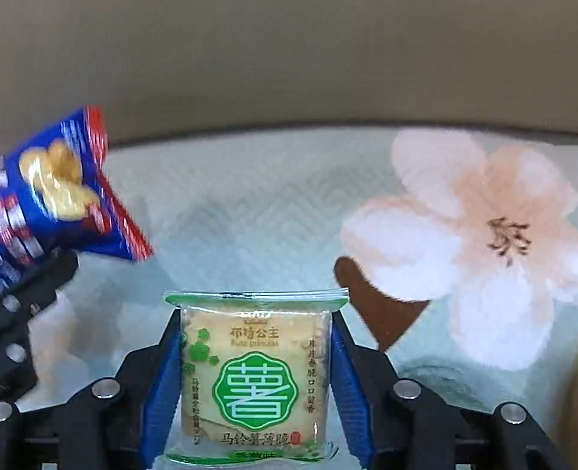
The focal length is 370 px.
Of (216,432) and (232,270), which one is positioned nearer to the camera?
(216,432)

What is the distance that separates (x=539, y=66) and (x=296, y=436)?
0.295m

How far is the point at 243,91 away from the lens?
0.835ft

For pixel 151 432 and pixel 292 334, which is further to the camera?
pixel 292 334

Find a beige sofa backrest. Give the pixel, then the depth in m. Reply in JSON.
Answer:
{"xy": [285, 2], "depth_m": 0.203}

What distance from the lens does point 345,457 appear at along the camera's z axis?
0.560 feet

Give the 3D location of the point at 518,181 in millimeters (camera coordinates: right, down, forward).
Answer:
(174, -40, 235)

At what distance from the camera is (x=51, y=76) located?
0.234 m

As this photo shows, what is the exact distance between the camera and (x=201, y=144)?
0.237m

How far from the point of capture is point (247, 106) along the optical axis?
0.861 ft

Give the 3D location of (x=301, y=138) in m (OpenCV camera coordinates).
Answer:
(0.009, -0.064, 0.239)

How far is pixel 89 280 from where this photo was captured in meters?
0.207

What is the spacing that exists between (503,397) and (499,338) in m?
0.037

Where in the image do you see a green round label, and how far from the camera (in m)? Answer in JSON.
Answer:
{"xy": [255, 372], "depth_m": 0.100}

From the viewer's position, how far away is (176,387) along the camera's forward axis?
0.303 feet

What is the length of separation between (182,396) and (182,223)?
136 millimetres

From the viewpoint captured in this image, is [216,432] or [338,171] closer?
[216,432]

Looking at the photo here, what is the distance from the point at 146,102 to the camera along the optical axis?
25.9 cm

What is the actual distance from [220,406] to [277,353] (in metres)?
0.023
